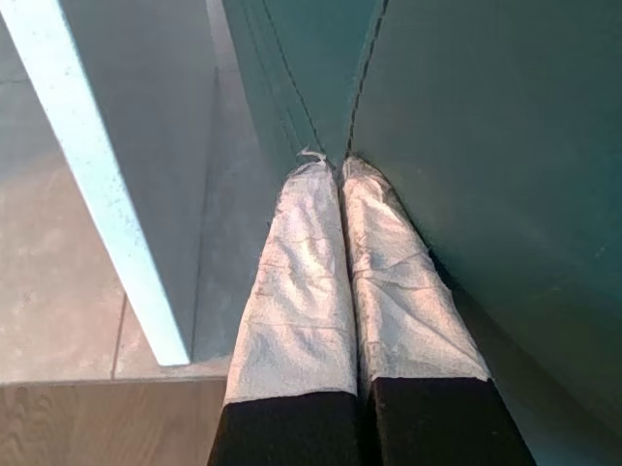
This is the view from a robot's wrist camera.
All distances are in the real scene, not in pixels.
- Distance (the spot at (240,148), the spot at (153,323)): 17 in
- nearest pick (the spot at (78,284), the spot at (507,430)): The spot at (507,430)
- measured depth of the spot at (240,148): 42 in
